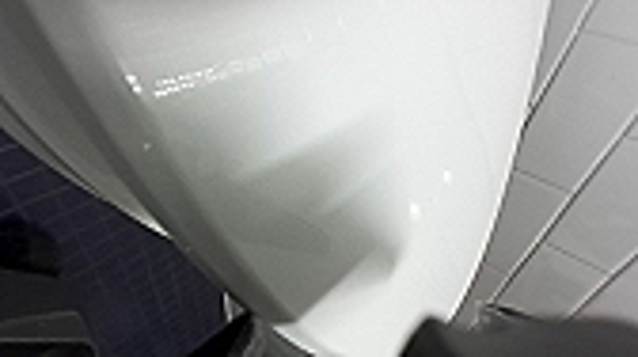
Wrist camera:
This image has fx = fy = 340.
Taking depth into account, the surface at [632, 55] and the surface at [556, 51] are 5.7 centimetres apart.
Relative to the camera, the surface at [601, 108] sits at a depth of 32.5 centimetres.
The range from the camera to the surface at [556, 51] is 32.9 centimetres.
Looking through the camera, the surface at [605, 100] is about 32.1 centimetres away.
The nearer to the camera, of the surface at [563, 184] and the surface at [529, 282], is the surface at [563, 184].
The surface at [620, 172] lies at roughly 33.9 centimetres from the camera.
